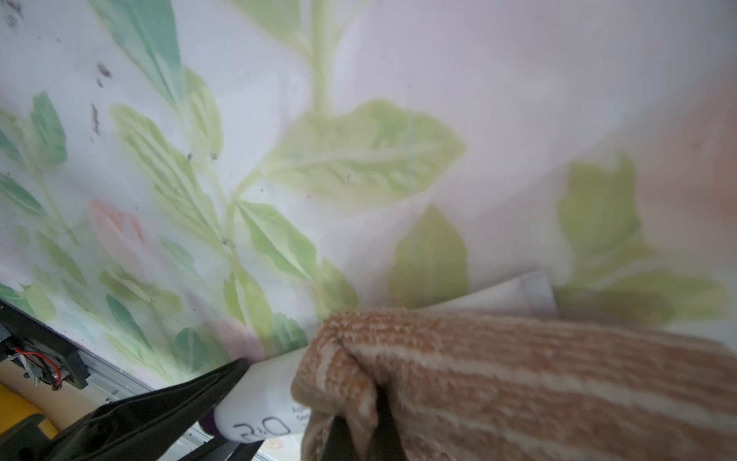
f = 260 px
I want to know how far pixel 130,350 is from the camera. A rough figure will do.
Answer: 211mm
Give an estimate of the distance between pixel 170,440 and pixel 90,181. A rough figure will do.
Answer: 118mm
Give me the depth of pixel 90,181. A rough figure will do.
Answer: 123mm
Tell me the distance from the viewpoint to pixel 170,440. A rough figure will do.
Answer: 114mm
